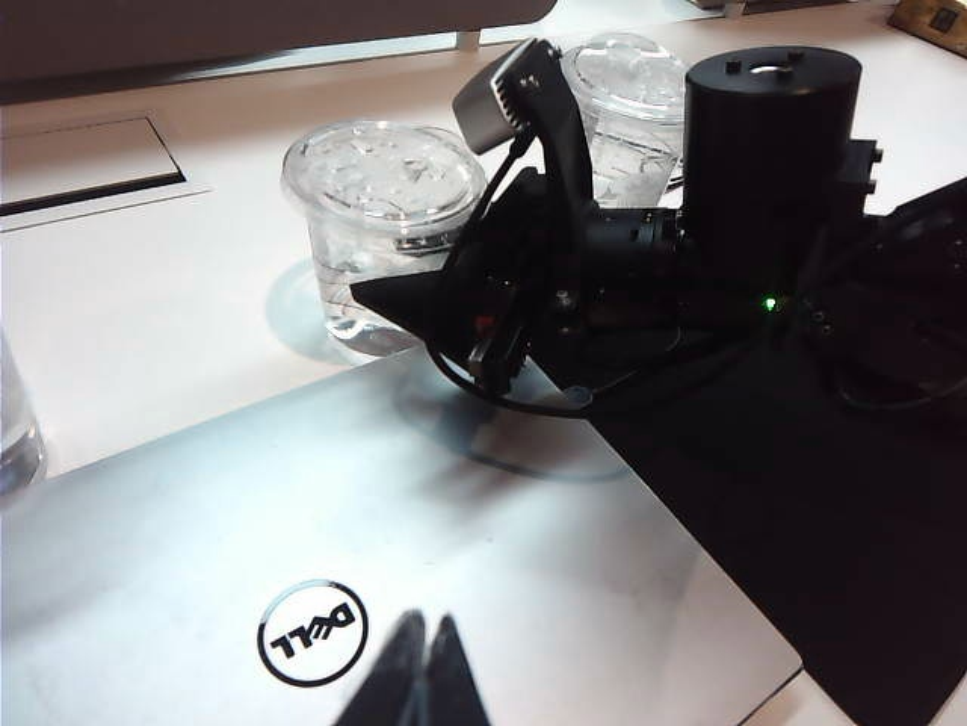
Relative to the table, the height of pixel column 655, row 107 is 0.12 meters.
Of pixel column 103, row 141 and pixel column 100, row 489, pixel column 103, row 141 is lower.
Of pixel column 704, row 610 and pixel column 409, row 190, pixel column 409, row 190 is higher.
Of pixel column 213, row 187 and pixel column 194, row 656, pixel column 213, row 187 is lower.
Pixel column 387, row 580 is 0.02 meters above the table.
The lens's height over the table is 0.28 meters.
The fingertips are 0.19 meters off the table.
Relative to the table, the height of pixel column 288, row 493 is 0.02 meters.
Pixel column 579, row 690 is 0.02 meters above the table.
